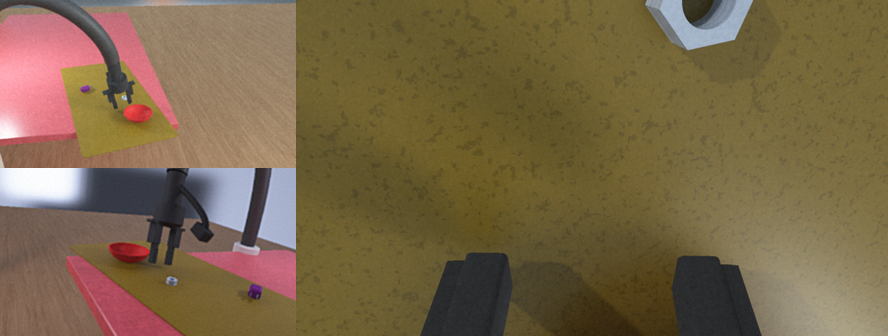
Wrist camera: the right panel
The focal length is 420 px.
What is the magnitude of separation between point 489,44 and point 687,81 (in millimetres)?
49

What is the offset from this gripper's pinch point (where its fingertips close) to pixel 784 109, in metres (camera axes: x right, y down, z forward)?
(0.053, -0.042, 0.009)

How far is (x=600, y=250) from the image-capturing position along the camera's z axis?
0.126 meters

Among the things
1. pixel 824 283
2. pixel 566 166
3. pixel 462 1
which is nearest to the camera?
pixel 462 1

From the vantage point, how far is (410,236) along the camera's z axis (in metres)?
0.111

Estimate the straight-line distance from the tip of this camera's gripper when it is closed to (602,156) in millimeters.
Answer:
30

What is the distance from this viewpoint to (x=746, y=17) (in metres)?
0.104

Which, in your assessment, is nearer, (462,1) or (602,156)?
(462,1)

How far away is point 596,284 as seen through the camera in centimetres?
13.1

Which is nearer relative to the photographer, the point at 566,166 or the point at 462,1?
the point at 462,1

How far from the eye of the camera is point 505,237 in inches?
4.61

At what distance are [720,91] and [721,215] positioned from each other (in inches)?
1.54

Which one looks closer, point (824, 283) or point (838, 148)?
point (838, 148)

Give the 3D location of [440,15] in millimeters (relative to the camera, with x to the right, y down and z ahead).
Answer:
(-32, -32, 90)

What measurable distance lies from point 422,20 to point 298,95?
0.103ft

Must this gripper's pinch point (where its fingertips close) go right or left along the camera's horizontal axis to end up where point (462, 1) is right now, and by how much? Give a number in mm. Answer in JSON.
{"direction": "left", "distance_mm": 27}

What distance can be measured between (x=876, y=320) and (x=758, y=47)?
132 millimetres

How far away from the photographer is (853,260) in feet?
0.495

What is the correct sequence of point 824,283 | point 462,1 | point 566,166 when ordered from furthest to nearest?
point 824,283 → point 566,166 → point 462,1

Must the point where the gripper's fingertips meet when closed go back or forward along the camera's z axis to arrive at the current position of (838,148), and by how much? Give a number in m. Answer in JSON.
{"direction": "forward", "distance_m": 0.019}

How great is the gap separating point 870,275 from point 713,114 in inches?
3.88

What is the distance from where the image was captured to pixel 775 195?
5.12 inches

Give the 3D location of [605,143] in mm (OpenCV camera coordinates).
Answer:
(3, -6, 111)

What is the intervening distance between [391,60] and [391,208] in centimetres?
3.7

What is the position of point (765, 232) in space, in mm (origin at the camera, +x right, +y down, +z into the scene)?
(56, 20, 136)

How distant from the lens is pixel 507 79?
98mm

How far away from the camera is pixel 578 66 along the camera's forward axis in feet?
0.329
